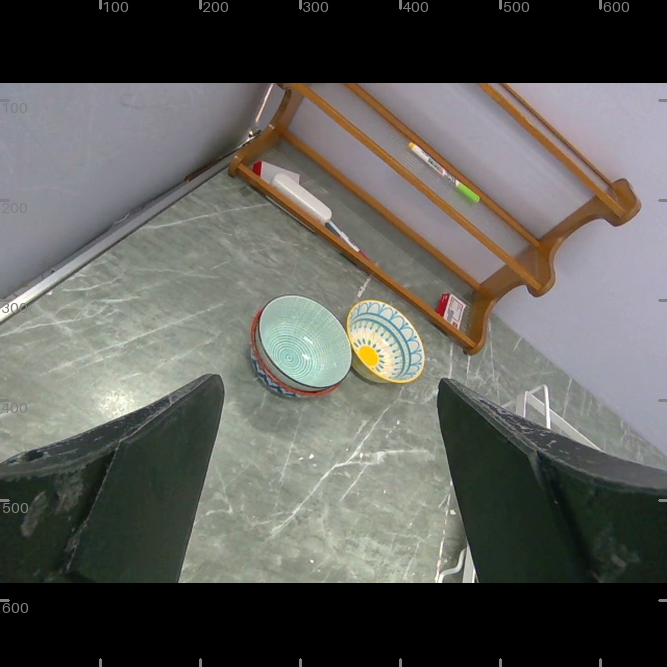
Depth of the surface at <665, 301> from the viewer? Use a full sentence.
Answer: The camera sees the surface at <665, 301> at a depth of 0.695 metres.
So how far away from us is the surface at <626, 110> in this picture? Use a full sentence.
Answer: In camera coordinates, the surface at <626, 110> has a depth of 0.553 metres.
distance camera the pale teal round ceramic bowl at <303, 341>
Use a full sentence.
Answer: From where the picture was taken, the pale teal round ceramic bowl at <303, 341> is about 0.461 metres away.
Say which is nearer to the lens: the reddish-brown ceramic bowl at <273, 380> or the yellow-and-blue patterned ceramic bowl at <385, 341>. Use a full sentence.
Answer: The nearer to the camera, of the reddish-brown ceramic bowl at <273, 380> and the yellow-and-blue patterned ceramic bowl at <385, 341>, is the reddish-brown ceramic bowl.
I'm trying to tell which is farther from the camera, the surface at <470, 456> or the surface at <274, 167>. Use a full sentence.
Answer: In this photo, of the surface at <470, 456> and the surface at <274, 167>, the more distant one is the surface at <274, 167>.
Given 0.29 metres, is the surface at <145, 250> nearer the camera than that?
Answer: no
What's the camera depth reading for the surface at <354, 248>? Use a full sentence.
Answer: From the viewpoint of this photo, the surface at <354, 248> is 0.662 metres away.
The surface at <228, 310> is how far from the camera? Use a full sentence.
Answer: The surface at <228, 310> appears at a camera distance of 0.487 metres.
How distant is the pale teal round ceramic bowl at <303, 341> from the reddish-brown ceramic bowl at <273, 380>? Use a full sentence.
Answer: The distance from the reddish-brown ceramic bowl at <273, 380> to the pale teal round ceramic bowl at <303, 341> is 0.066 metres.
